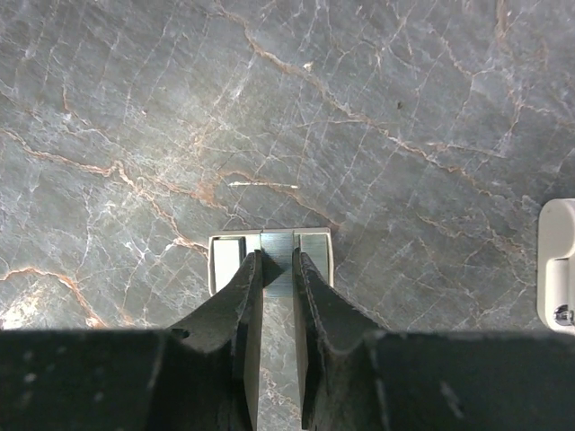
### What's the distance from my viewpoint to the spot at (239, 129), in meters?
0.185 metres

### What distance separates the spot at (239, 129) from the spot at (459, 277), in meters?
0.127 metres

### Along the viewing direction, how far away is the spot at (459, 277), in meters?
0.188 metres

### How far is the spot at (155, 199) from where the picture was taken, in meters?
0.192 metres

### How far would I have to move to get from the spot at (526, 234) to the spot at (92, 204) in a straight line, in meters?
0.211 metres

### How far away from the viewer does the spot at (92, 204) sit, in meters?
0.194 metres

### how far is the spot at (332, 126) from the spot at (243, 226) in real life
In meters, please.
0.065 metres

